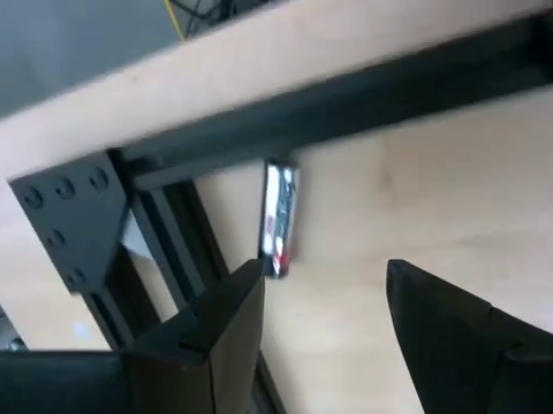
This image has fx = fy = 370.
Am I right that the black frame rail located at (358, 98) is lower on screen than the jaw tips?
No.
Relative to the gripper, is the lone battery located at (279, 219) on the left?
yes
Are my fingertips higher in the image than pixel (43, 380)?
Yes.
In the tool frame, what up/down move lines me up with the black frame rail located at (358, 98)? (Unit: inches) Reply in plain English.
For the arm to point straight at the black frame rail located at (358, 98), its up/down shift in the end effector's frame is 1.9 inches up.
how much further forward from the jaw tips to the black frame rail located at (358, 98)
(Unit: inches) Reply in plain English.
Ignoring sideways offset, the black frame rail located at (358, 98) is ahead of the fingertips along the gripper's axis by 0.7 inches.
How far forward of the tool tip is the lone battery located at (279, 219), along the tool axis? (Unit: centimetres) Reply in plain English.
Only counting the approach direction, the lone battery located at (279, 219) is forward of the fingertip plane by 3.8 centimetres.
